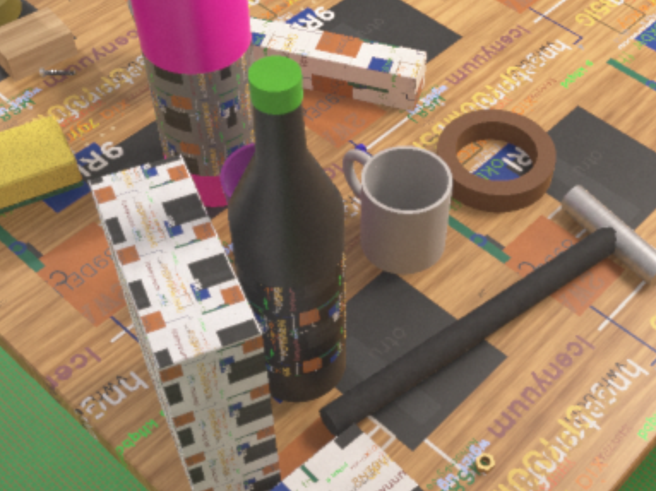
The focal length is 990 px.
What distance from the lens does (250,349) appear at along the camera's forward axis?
571 millimetres

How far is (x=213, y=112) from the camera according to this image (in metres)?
0.815

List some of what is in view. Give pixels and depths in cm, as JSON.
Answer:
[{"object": "mug", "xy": [401, 189], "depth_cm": 87.2}, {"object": "box", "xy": [345, 64], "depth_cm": 95.7}, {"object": "hammer", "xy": [504, 308], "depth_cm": 79.6}, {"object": "bottle", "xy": [290, 242], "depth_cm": 62.5}]

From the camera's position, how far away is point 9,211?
0.902m

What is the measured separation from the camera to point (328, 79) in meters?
0.979

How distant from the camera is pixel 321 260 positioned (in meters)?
0.646

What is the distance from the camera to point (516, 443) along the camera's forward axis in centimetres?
74.6

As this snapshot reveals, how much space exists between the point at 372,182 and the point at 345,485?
26.9cm

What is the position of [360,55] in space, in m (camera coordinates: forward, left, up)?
(0.964, -0.032, 0.183)

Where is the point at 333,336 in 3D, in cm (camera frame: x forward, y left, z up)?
(72.4, -0.4, -6.6)

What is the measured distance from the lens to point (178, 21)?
0.743 m

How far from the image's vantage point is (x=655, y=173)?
0.919m
